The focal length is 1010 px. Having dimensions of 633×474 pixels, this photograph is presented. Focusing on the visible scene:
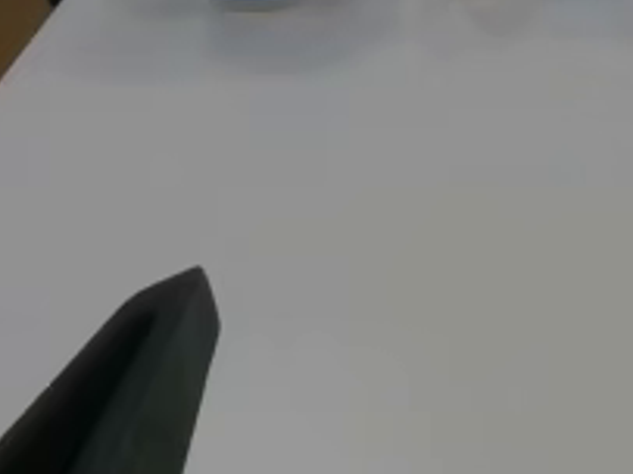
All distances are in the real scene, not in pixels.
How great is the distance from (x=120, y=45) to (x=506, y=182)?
21.8cm

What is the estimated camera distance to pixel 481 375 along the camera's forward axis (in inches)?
12.12

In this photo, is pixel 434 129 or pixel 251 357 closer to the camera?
pixel 251 357

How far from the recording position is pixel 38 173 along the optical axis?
0.436 metres

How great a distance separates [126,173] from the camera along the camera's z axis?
0.429m

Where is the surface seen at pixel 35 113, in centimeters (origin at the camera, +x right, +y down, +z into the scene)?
(-11.6, -5.1, 47.4)

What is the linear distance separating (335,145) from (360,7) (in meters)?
0.125

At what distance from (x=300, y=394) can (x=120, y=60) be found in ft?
0.805

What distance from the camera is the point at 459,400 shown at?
0.987 feet

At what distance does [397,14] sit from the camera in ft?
1.679

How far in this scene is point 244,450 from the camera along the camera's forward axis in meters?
0.300

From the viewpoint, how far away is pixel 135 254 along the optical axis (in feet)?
1.263

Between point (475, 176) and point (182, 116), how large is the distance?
0.442ft

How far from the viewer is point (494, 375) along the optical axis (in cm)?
30.7

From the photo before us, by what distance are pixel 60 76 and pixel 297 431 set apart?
25.7 centimetres

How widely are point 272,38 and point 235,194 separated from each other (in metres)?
0.125

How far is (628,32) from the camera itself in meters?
0.471

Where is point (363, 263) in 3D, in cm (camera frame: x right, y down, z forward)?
(1.8, 1.0, 36.2)

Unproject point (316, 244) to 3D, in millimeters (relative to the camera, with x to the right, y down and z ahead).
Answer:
(2, 3, 374)
